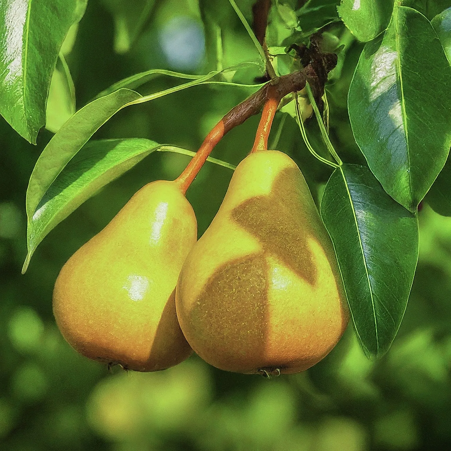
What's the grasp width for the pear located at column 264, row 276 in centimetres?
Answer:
6.4
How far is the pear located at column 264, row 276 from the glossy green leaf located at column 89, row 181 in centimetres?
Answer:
8.8
